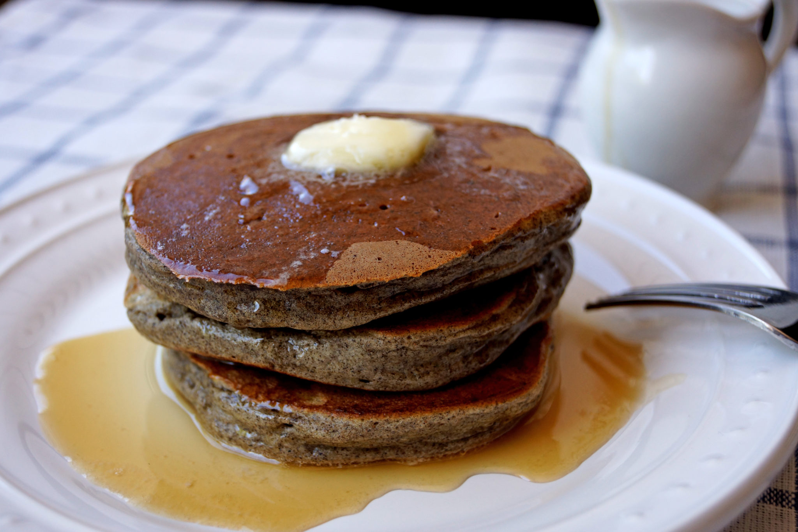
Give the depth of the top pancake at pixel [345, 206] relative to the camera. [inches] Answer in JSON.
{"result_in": 9.9}
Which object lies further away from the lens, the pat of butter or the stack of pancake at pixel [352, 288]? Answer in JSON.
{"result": "pat of butter"}
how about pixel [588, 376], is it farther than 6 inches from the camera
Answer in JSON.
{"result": true}
